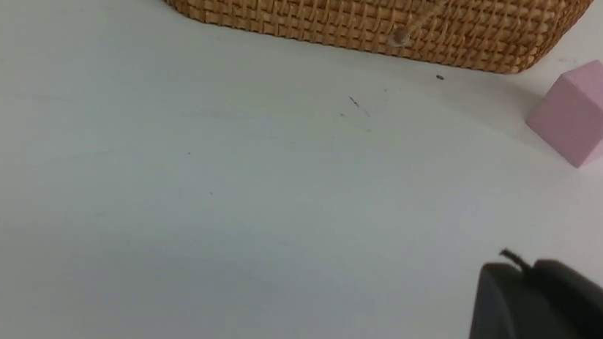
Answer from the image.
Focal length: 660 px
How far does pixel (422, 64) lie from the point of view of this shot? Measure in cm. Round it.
around 36 centimetres
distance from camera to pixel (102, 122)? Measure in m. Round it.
around 0.26 metres
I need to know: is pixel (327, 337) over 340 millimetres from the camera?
no
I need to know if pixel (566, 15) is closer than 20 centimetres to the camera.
no
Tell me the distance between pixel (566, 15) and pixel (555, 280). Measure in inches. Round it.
around 11 inches
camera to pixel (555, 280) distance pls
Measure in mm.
around 109 millimetres
